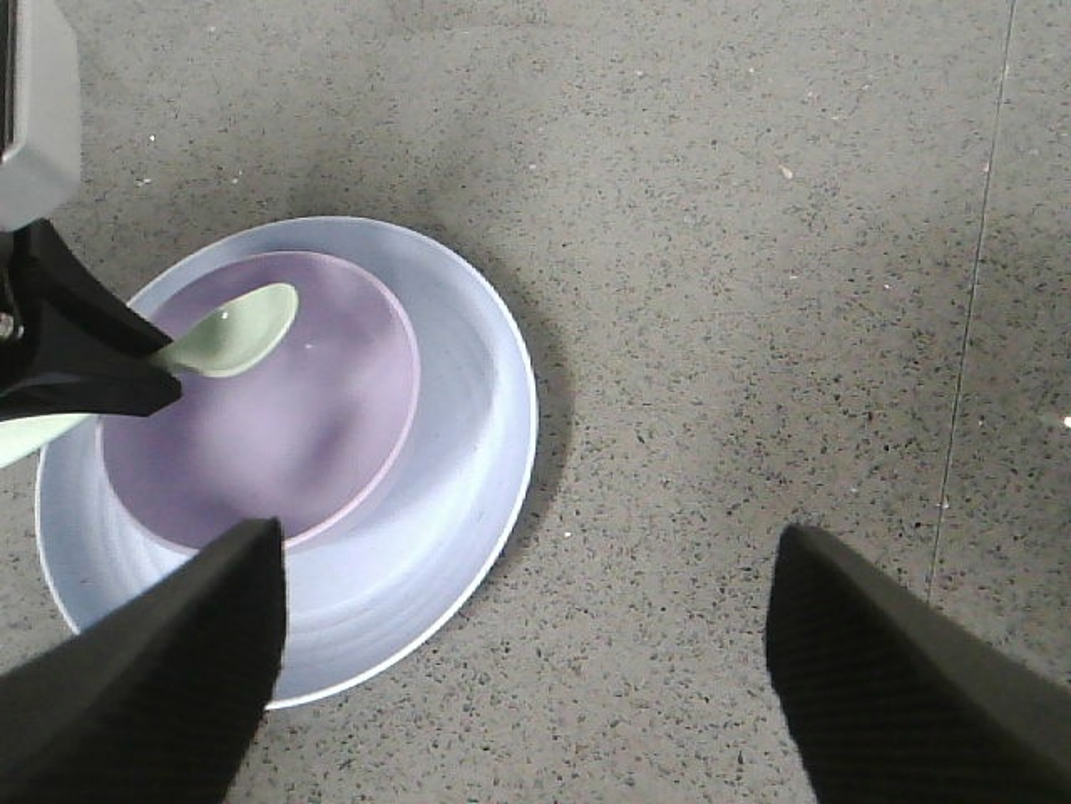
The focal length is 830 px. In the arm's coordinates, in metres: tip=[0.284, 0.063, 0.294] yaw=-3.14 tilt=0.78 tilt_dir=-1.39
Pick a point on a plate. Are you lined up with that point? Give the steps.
Plate: at (374, 587)
Where the gripper would land, going straight down: (621, 675)
Gap right in the picture ~ -0.101 m
Gap up in the picture ~ 0.033 m
Picture right, in the arm's axes = (cos(yaw), sin(yaw)) = (cos(-3.14), sin(-3.14)) = (-1.000, -0.002)
Picture up, in the arm's axes = (-sin(yaw), cos(yaw)) = (0.002, -1.000)
Move = gap right * picture right + gap up * picture up = -0.101 * (-1.000, -0.002) + 0.033 * (0.002, -1.000) = (0.101, -0.033) m
Goal = tip + move = (0.284, 0.063) + (0.101, -0.033) = (0.385, 0.030) m
Length of the move = sqrt(0.101**2 + (-0.033)**2) = 0.106 m
Lined up (within 0.02 m)? 0.106 >= 0.02, so no
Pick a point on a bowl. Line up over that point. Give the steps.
Bowl: at (295, 439)
Where the gripper would land, going straight down: (621, 675)
Gap right in the picture ~ -0.147 m
Gap up in the picture ~ 0.101 m
Picture right, in the arm's axes = (cos(yaw), sin(yaw)) = (cos(-3.14), sin(-3.14)) = (-1.000, -0.002)
Picture up, in the arm's axes = (-sin(yaw), cos(yaw)) = (0.002, -1.000)
Move = gap right * picture right + gap up * picture up = -0.147 * (-1.000, -0.002) + 0.101 * (0.002, -1.000) = (0.147, -0.101) m
Goal = tip + move = (0.284, 0.063) + (0.147, -0.101) = (0.431, -0.038) m
Length of the move = sqrt(0.147**2 + (-0.101)**2) = 0.178 m
Lined up to begin with (within 0.02 m)? 0.178 >= 0.02, so no
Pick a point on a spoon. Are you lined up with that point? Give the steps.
Spoon: at (240, 334)
Where the gripper would land, going straight down: (621, 675)
Gap right in the picture ~ -0.136 m
Gap up in the picture ~ 0.115 m
Picture right, in the arm's axes = (cos(yaw), sin(yaw)) = (cos(-3.14), sin(-3.14)) = (-1.000, -0.002)
Picture up, in the arm's axes = (-sin(yaw), cos(yaw)) = (0.002, -1.000)
Move = gap right * picture right + gap up * picture up = -0.136 * (-1.000, -0.002) + 0.115 * (0.002, -1.000) = (0.136, -0.115) m
Goal = tip + move = (0.284, 0.063) + (0.136, -0.115) = (0.420, -0.052) m
Length of the move = sqrt(0.136**2 + (-0.115)**2) = 0.178 m
Lined up (within 0.02 m)? 0.178 >= 0.02, so no
